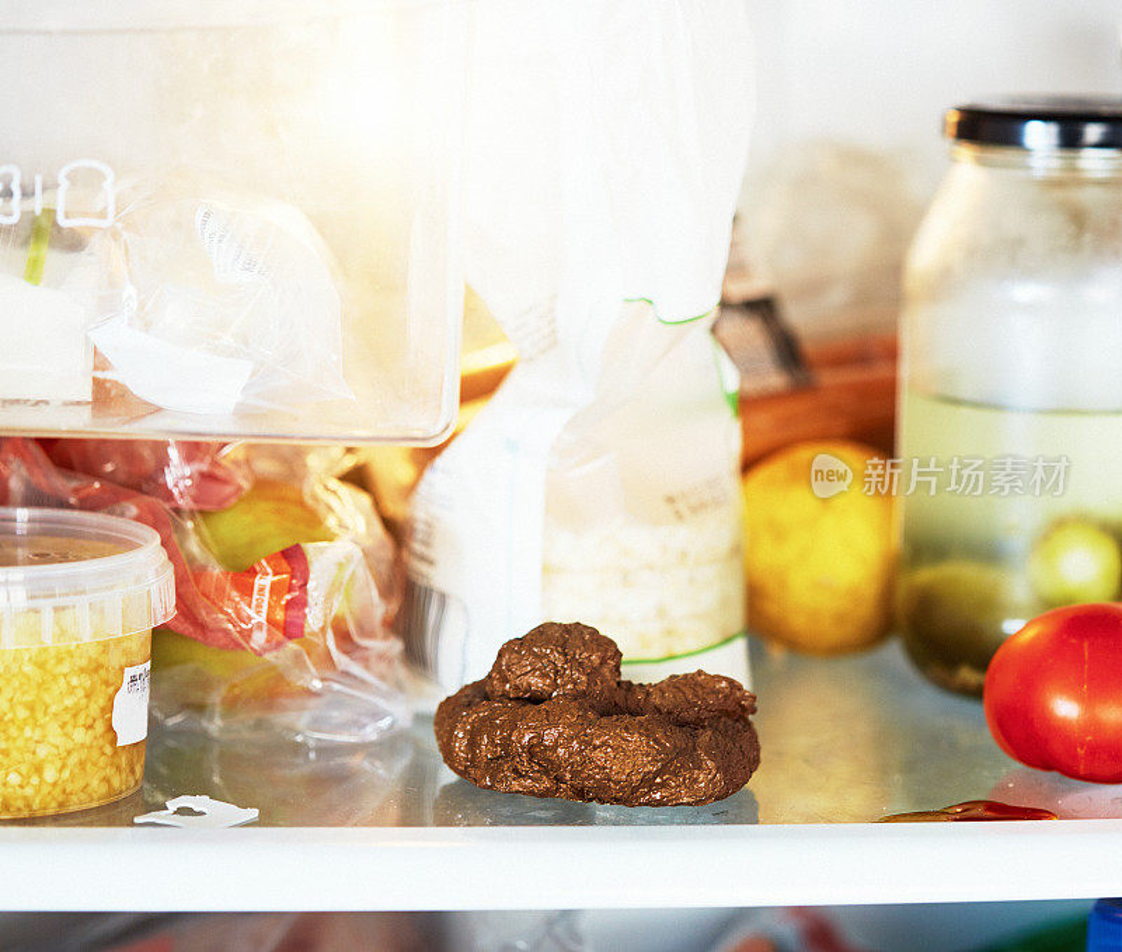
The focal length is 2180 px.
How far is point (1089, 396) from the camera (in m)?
0.780
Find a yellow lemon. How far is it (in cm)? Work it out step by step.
Position in the image: (816, 547)
Edge pixels: (808, 443), (828, 651)
Apparent size = √((828 − 808)² + (651 − 443)²) = 209 px
True size ≈ 8.2 cm
Distance = focal length × true size ÷ apparent size = 2180 × 8.2 ÷ 209 = 85.5 cm
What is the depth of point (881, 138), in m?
1.037
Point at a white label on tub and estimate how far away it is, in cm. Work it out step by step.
Position in the image: (132, 705)
Edge pixels: (125, 745), (139, 665)
Apparent size = √((139 − 125)² + (745 − 665)²) = 81 px
True size ≈ 2.5 cm
Distance = focal length × true size ÷ apparent size = 2180 × 2.5 ÷ 81 = 67.3 cm
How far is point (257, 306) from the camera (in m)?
0.687
